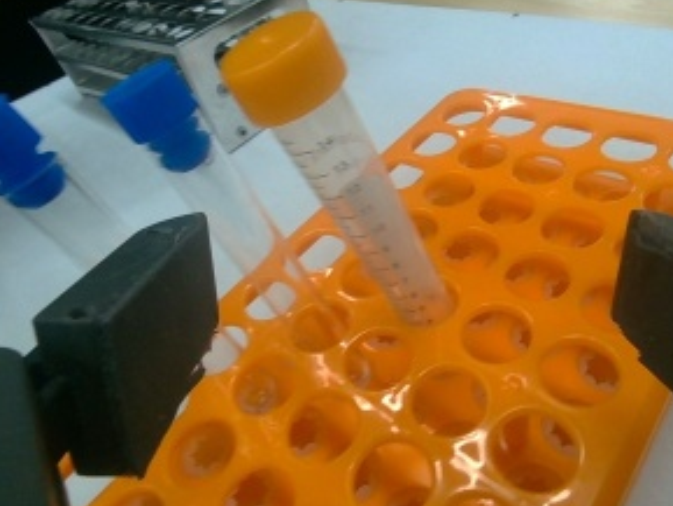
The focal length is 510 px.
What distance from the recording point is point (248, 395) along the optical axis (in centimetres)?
14.2

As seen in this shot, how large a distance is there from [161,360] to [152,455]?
0.014m

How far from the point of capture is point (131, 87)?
0.341ft

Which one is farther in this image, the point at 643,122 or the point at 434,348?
the point at 643,122

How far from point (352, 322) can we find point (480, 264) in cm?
4.2

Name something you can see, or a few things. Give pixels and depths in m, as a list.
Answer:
- glossy orange plastic rack (632,176): 0.155 m

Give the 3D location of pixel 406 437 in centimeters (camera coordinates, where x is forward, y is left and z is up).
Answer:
(11.9, -1.7, -4.3)

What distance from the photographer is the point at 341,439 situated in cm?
12.6

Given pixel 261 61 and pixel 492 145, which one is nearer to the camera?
pixel 261 61

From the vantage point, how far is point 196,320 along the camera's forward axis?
91 millimetres

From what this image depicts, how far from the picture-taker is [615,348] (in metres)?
0.117

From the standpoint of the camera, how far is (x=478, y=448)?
11.1 centimetres

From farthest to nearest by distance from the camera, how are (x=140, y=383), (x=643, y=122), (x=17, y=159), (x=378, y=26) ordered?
(x=378, y=26) > (x=643, y=122) > (x=17, y=159) > (x=140, y=383)

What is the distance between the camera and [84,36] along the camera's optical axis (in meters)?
0.386

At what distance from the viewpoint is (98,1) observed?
1.416 ft

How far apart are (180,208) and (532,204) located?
216 millimetres

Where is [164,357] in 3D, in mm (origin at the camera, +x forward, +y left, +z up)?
(80, 26, -16)
